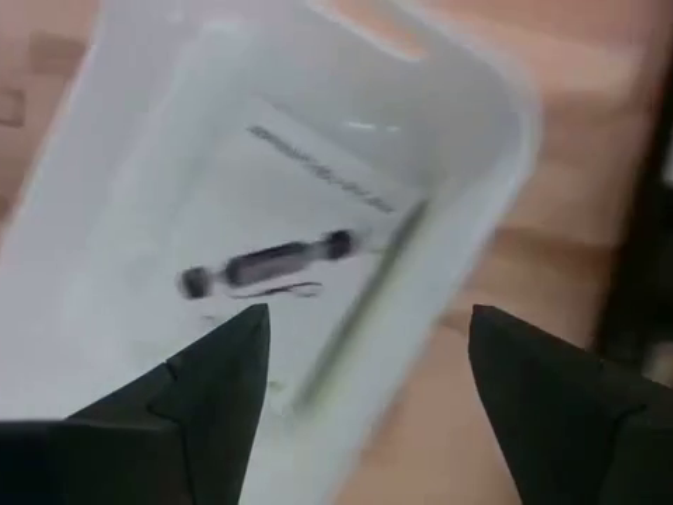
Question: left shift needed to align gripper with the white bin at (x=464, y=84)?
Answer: No.

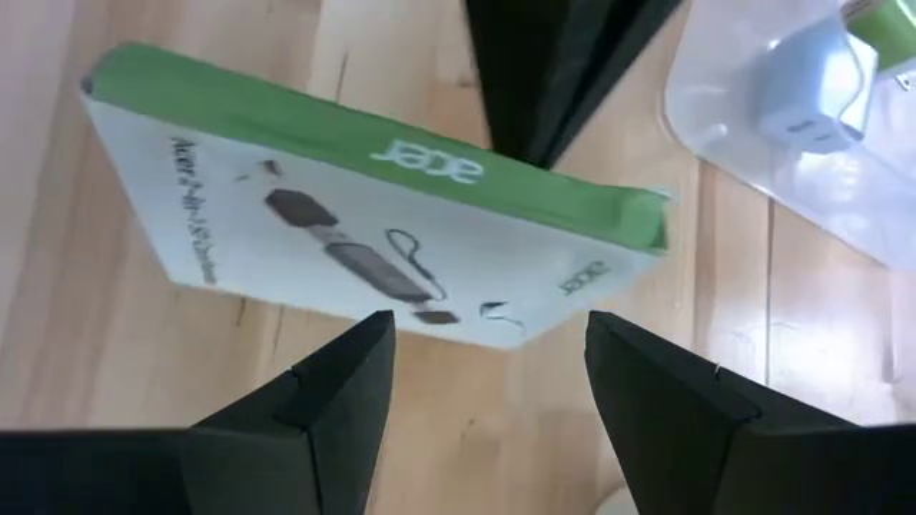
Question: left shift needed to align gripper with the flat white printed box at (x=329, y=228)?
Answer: Yes.

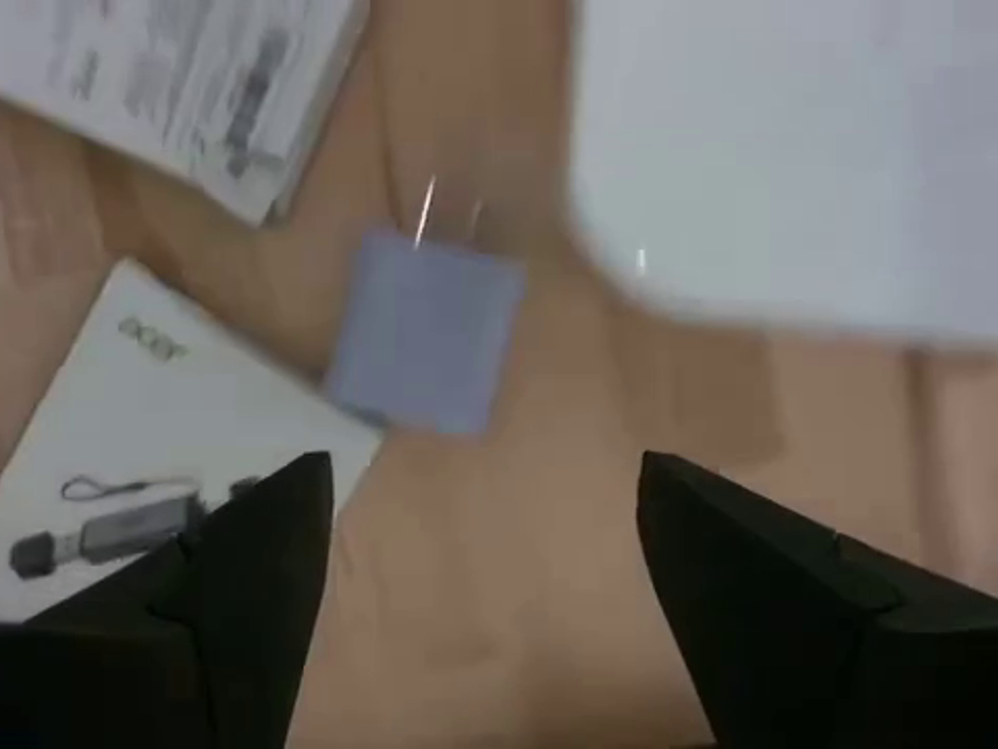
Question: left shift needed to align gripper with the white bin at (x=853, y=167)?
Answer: No.

